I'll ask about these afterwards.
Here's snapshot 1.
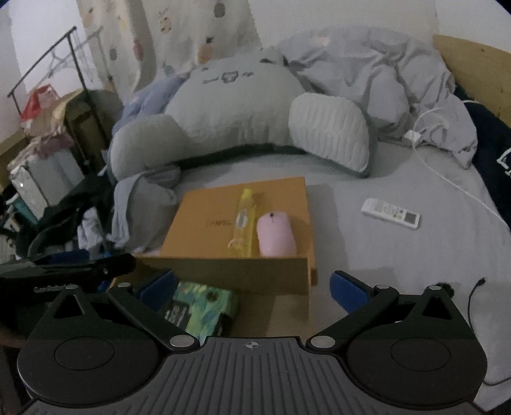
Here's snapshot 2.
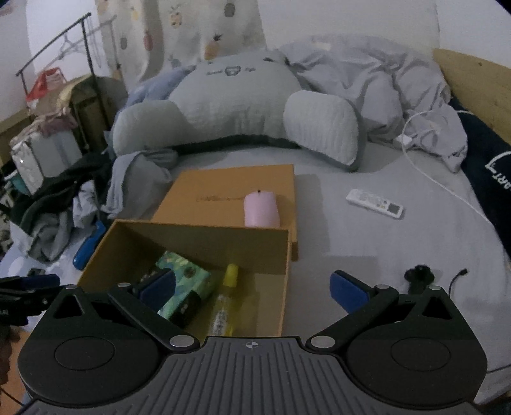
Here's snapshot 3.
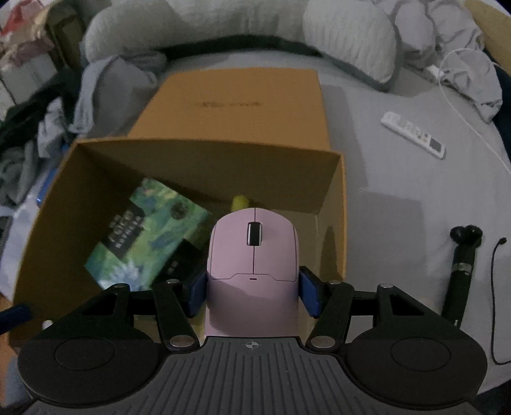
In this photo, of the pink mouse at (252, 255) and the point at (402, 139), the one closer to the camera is the pink mouse at (252, 255).
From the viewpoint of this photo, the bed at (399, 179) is 294mm away.
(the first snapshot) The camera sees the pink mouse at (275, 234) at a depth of 373mm.
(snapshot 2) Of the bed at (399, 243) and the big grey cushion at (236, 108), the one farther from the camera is the big grey cushion.
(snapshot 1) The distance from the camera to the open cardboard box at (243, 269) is 320mm.
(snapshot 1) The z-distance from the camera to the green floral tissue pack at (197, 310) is 321mm.
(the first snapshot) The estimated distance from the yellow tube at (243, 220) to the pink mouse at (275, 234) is 67mm.
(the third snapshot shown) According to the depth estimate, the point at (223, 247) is 125mm from the camera.
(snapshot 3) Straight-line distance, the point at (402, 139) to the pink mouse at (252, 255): 363mm.
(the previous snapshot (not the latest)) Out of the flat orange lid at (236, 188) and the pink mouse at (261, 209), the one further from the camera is the flat orange lid.
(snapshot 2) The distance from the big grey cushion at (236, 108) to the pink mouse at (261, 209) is 387mm.
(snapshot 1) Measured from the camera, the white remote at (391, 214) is 430mm away.
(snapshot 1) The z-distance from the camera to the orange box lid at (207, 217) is 486mm.
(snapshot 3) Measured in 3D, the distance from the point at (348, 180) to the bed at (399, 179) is 83mm.
